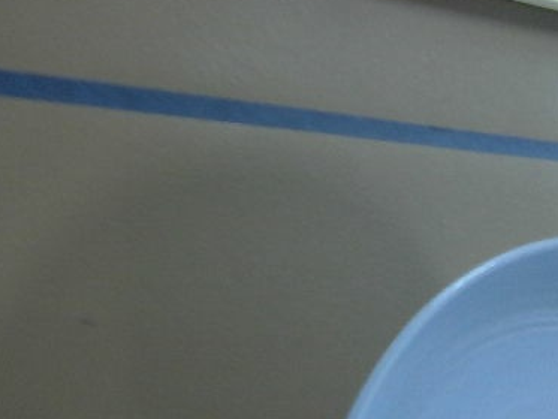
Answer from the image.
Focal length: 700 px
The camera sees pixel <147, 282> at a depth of 245 mm.
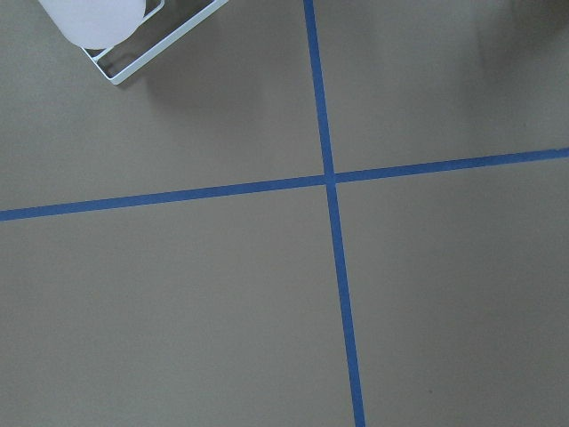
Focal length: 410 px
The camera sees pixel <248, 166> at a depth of 417 mm.
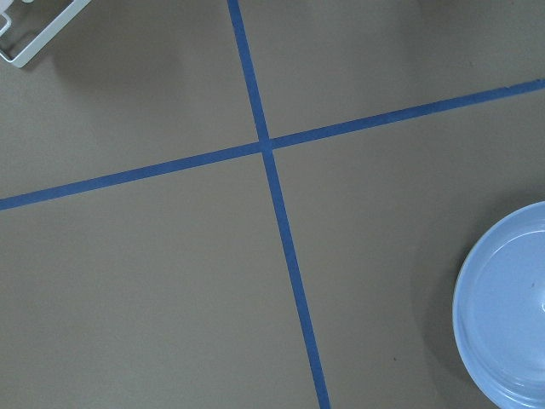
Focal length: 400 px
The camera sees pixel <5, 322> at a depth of 364 mm.
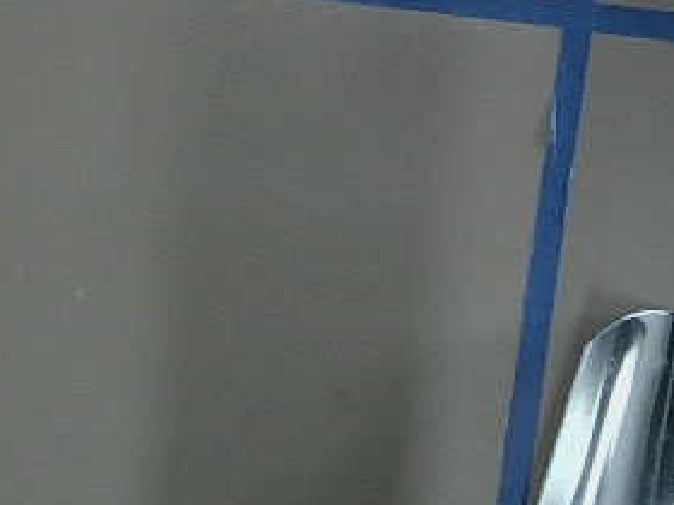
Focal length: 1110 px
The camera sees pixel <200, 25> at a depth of 389 mm.
